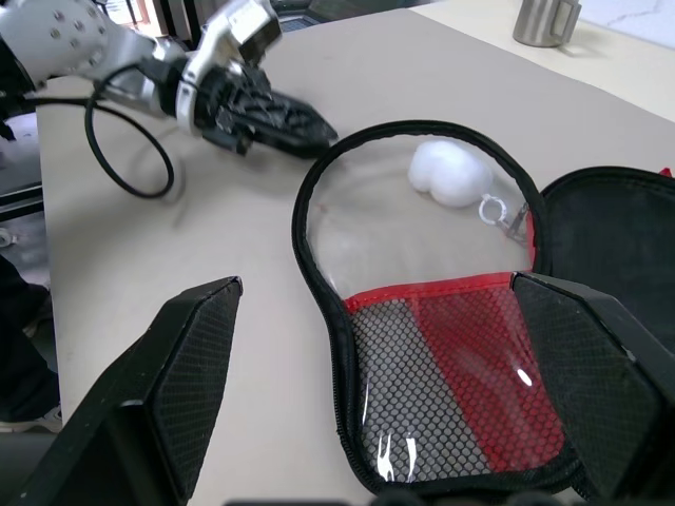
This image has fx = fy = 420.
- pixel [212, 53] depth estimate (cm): 32.6
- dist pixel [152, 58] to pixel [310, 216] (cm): 18.0
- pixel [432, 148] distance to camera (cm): 32.5
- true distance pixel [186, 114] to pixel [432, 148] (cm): 19.8
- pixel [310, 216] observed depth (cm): 33.0
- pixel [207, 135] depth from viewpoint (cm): 34.1
